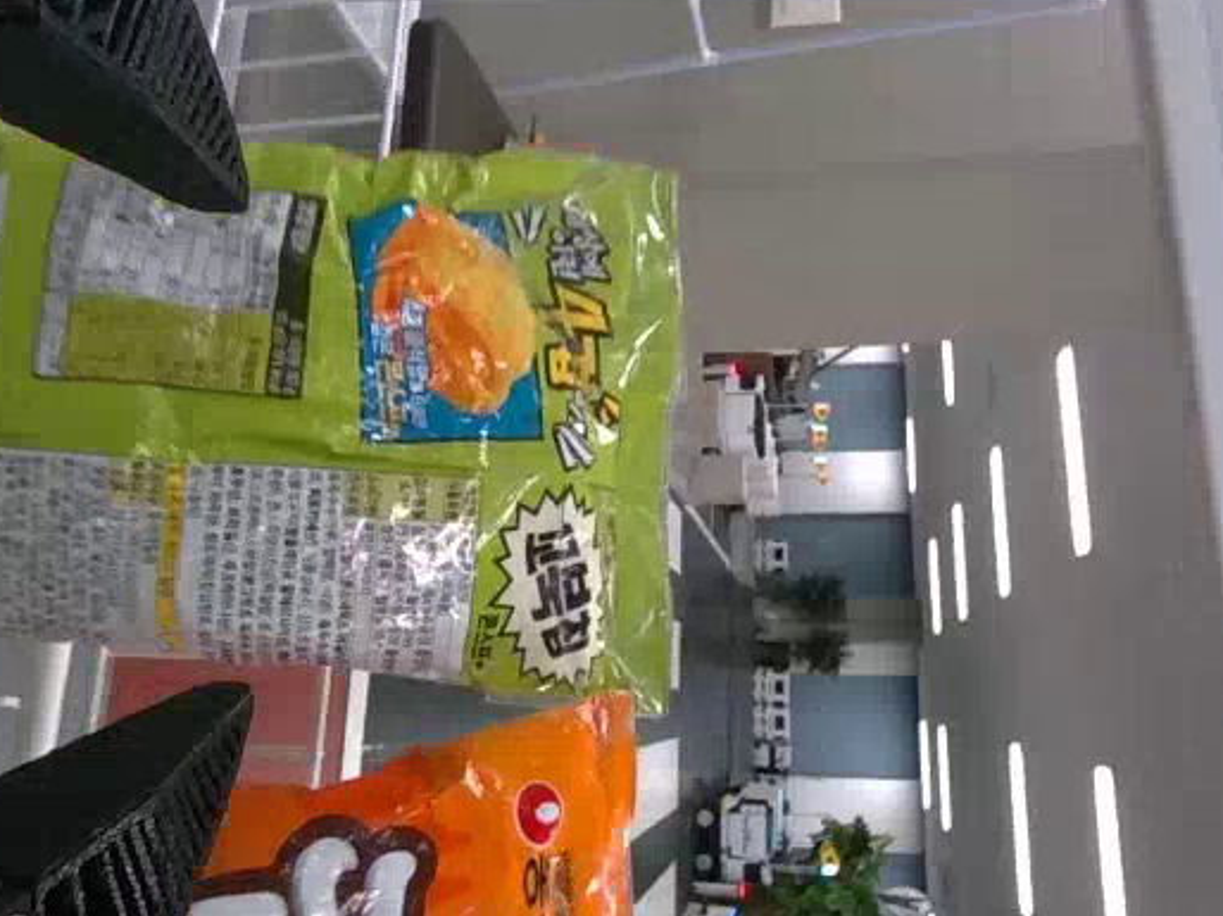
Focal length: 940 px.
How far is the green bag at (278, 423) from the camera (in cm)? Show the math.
True size ≈ 13.7 cm
Edges: (263, 660), (297, 145)
Size in pixels = √((297 - 263)² + (660 - 145)²) = 516 px
Depth = focal length × true size / size in pixels = 940 × 13.7 / 516 = 25.0 cm
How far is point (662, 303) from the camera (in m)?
0.283
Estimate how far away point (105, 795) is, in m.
0.116
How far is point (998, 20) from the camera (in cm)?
140.9
